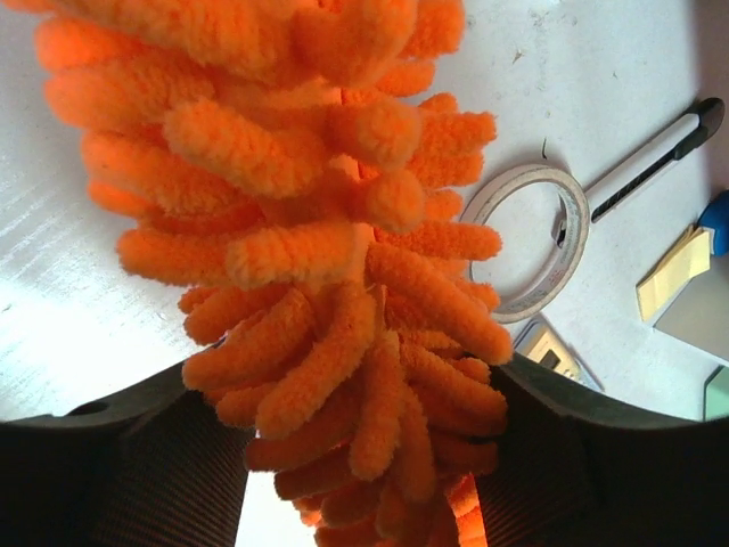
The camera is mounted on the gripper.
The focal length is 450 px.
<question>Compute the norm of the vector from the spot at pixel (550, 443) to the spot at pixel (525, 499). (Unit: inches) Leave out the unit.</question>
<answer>0.7</answer>
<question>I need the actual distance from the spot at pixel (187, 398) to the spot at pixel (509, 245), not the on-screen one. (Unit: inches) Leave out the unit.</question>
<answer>8.6</answer>
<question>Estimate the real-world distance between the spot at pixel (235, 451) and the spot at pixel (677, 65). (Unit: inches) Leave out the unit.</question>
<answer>13.3</answer>
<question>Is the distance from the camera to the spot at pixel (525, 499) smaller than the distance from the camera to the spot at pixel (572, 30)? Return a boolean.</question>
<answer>true</answer>
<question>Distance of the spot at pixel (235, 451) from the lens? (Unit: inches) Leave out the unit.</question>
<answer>4.4</answer>
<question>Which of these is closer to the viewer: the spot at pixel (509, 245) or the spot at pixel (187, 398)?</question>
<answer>spot at pixel (187, 398)</answer>
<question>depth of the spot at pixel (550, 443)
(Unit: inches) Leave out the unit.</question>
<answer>2.7</answer>
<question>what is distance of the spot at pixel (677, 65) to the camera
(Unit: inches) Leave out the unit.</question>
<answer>11.1</answer>
